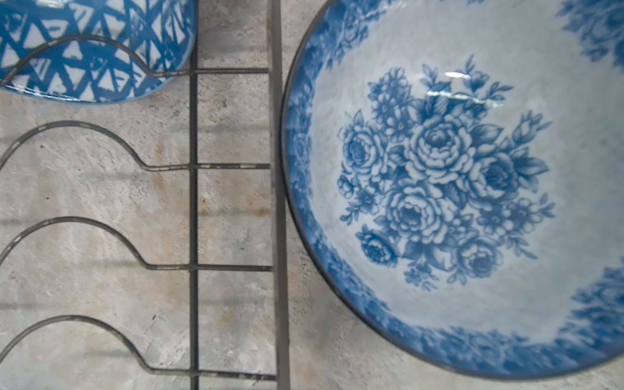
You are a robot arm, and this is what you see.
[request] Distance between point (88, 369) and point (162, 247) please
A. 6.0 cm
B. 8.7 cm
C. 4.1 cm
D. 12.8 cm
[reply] A
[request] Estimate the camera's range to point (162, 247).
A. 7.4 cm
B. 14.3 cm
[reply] B
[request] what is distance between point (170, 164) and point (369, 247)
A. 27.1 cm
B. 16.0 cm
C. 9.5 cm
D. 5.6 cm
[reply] C
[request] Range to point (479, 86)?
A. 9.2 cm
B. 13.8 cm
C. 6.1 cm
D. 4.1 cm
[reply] B
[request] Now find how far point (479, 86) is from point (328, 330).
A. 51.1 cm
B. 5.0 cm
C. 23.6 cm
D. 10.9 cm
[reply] D
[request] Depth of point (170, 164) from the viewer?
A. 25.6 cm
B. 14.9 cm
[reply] B
